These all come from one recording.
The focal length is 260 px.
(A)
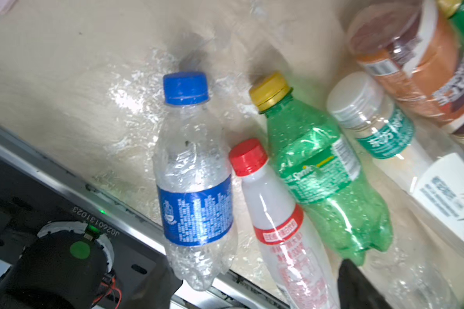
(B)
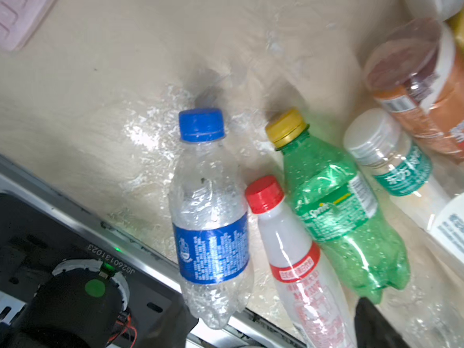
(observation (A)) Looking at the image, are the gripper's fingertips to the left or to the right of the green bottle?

left

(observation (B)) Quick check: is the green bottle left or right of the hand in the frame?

right

